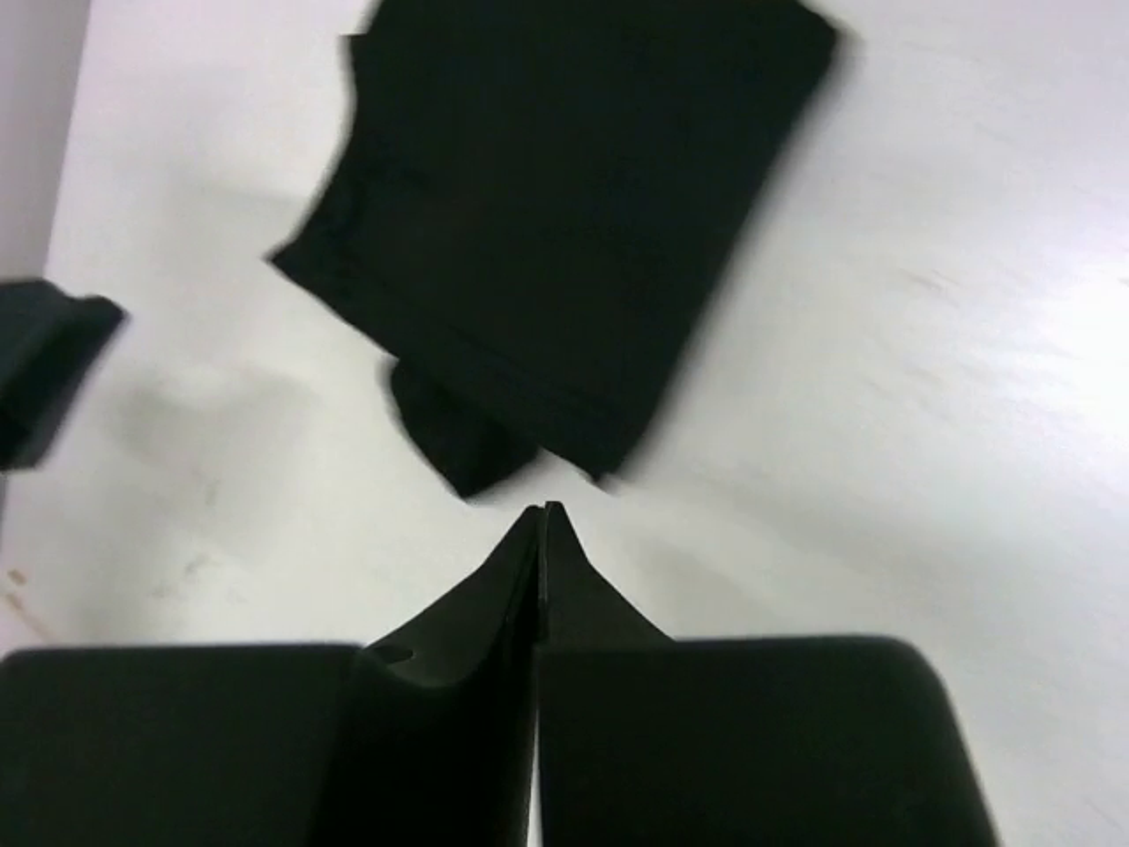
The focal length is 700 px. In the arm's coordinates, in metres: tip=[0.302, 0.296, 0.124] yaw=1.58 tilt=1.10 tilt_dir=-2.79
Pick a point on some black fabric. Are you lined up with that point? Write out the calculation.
Black fabric: pixel (523, 224)
Where the gripper would land, going straight down: (723, 517)
Gap right in the image: about -0.076 m
Gap up in the image: about 0.119 m
Image right, in the arm's axes = (cos(yaw), sin(yaw)) = (cos(1.58), sin(1.58)) = (-0.009, 1.000)
Image up, in the arm's axes = (-sin(yaw), cos(yaw)) = (-1.000, -0.009)
Move = gap right * image right + gap up * image up = -0.076 * (-0.009, 1.000) + 0.119 * (-1.000, -0.009) = (-0.118, -0.077) m
New position = tip + move = (0.302, 0.296) + (-0.118, -0.077) = (0.184, 0.219) m
Distance to move = sqrt((-0.118)^2 + (-0.077)^2) = 0.141 m
Lined up (within 0.02 m)? 0.141 >= 0.02, so no
